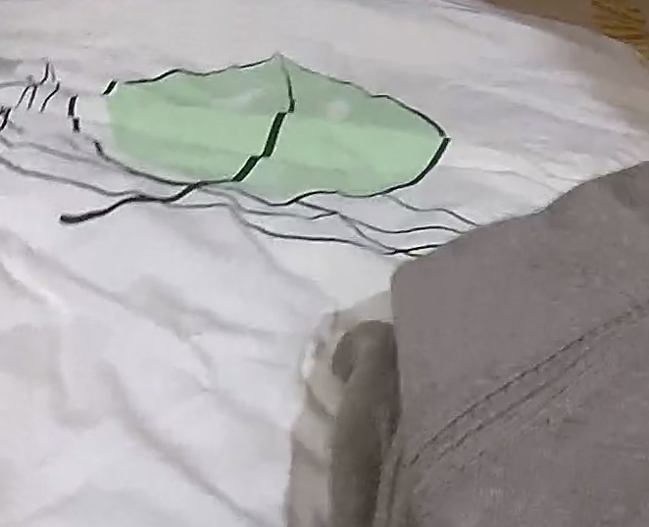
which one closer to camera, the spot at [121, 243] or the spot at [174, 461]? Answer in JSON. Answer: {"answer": "spot at [174, 461]"}
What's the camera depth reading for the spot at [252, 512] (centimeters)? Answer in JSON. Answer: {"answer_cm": 20.6}
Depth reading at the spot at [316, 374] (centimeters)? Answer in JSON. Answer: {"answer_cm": 26.3}
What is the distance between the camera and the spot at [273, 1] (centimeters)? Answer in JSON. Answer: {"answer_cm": 68.4}
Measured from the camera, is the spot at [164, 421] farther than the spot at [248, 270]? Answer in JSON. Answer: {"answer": false}
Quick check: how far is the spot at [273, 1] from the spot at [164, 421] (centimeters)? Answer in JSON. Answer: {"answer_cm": 54.8}
